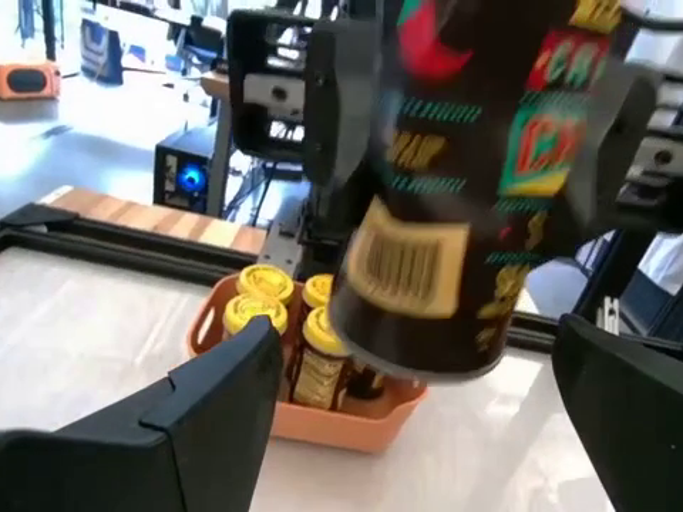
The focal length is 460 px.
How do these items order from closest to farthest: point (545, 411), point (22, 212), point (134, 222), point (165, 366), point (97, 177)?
point (165, 366), point (545, 411), point (22, 212), point (134, 222), point (97, 177)

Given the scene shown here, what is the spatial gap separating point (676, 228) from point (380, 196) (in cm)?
13.8

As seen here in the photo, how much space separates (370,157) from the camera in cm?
10.3

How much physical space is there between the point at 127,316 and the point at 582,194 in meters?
0.490

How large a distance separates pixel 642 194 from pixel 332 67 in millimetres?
128

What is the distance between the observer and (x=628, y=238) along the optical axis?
1.711 ft

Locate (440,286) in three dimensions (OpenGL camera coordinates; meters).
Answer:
(0.022, -0.007, -0.100)

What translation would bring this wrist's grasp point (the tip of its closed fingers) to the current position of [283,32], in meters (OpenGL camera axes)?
(-0.039, 0.104, -0.066)

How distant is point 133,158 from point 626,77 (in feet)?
10.707

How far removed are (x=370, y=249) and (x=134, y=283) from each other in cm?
50.9

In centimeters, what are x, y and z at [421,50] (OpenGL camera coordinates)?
(1.5, 3.7, -8.3)

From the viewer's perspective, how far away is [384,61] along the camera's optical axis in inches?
3.59

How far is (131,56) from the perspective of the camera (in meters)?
3.802

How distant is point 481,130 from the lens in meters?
0.089

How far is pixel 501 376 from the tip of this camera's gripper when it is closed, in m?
0.493

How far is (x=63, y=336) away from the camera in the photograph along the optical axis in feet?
1.491

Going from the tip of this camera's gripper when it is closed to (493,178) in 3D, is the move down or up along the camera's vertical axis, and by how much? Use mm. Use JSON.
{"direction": "up", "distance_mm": 36}

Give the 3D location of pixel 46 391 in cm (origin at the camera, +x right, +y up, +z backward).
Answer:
(-24.4, -11.3, -39.6)

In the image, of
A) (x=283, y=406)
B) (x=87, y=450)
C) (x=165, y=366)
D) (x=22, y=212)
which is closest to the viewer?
(x=87, y=450)

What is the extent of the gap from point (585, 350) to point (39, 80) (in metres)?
4.283

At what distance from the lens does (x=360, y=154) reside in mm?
111

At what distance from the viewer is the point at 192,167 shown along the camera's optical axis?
2.083 meters

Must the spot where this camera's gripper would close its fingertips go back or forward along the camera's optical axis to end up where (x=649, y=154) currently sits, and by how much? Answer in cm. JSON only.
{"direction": "forward", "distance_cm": 5.4}

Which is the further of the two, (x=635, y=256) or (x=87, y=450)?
(x=635, y=256)

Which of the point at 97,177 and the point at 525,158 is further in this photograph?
the point at 97,177

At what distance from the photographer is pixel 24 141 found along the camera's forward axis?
286.2 cm

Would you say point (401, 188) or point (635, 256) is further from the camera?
point (635, 256)
